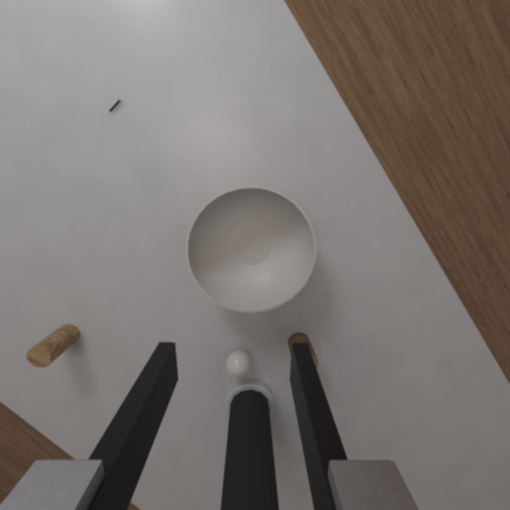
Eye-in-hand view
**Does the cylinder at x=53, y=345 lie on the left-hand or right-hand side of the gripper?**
left

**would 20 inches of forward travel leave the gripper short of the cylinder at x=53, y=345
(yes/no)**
no

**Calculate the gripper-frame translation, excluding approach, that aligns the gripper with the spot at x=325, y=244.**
5.0 inches to the right; 0.1 inches up

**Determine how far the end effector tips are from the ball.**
~11.8 inches

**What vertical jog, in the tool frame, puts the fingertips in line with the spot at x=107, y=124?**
7.0 inches up

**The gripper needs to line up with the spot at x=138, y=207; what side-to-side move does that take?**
6.5 inches to the left

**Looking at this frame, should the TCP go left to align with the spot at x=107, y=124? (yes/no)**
yes

